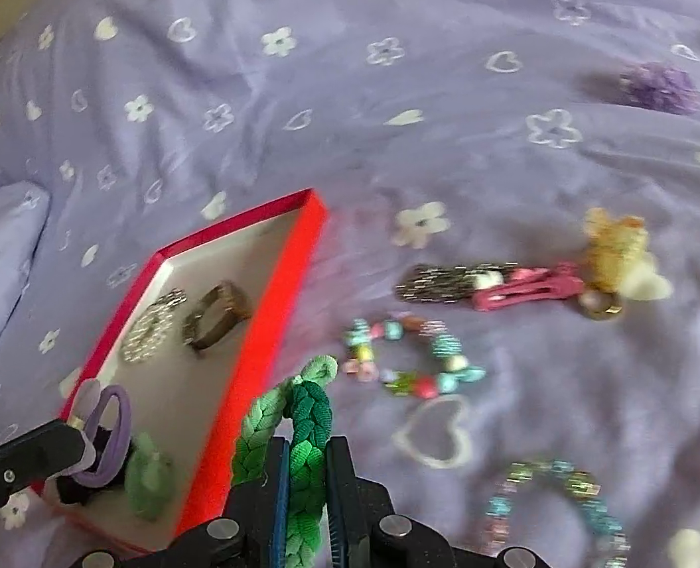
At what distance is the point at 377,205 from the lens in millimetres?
313

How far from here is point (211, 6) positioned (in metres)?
0.45

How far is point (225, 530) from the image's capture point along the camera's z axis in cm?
6.8

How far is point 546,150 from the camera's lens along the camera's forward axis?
27.2 cm

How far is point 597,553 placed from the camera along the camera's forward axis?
0.10m

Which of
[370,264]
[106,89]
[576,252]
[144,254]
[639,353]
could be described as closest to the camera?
[639,353]

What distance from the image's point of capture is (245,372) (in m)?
0.21

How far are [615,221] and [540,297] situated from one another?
0.201 ft

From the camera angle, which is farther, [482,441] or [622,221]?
[622,221]

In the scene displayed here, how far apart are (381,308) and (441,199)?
0.10 m

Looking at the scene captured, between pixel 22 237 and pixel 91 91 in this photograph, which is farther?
pixel 22 237

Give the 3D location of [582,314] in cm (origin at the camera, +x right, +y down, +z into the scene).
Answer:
(12.0, 1.1, 18.6)

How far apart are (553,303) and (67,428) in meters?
0.24

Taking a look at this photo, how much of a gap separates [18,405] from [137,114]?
45.3cm

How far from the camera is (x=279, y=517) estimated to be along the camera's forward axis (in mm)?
76

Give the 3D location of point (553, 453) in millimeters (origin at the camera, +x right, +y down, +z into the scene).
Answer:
(85, 65, 142)

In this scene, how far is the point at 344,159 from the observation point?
374 mm

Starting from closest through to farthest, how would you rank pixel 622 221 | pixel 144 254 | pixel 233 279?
pixel 622 221 < pixel 233 279 < pixel 144 254

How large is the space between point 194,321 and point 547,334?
26.0 centimetres

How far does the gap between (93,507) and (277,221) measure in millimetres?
279

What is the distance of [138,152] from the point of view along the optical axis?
554mm

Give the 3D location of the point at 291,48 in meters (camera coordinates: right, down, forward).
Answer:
(-0.067, -0.317, 0.474)
